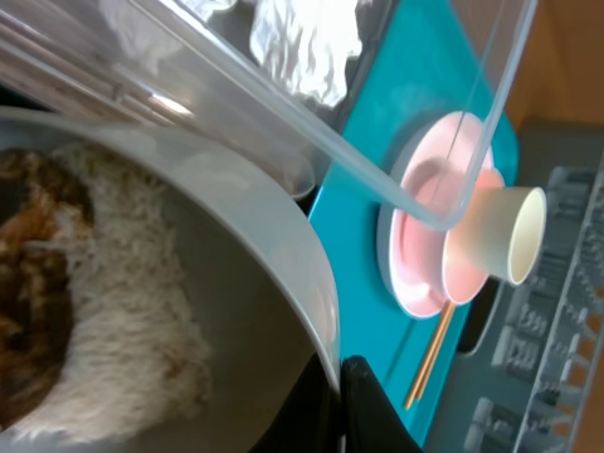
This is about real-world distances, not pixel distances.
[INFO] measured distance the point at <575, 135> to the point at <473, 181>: 37.9 centimetres
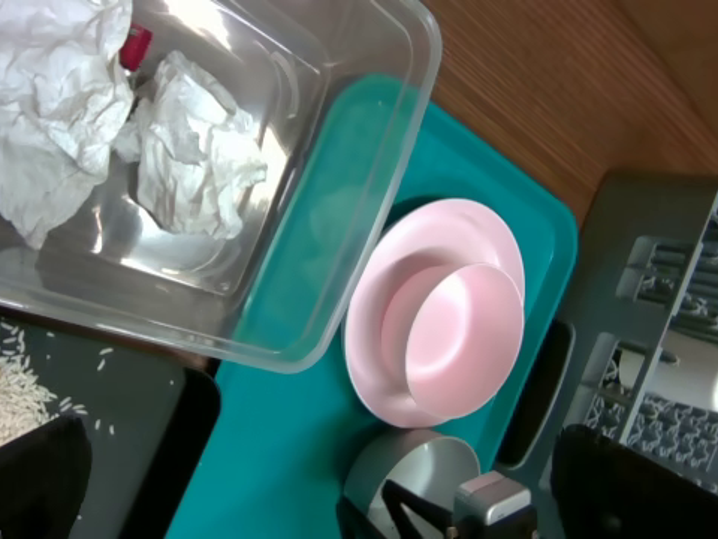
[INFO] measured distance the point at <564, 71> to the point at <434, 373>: 29.6 centimetres
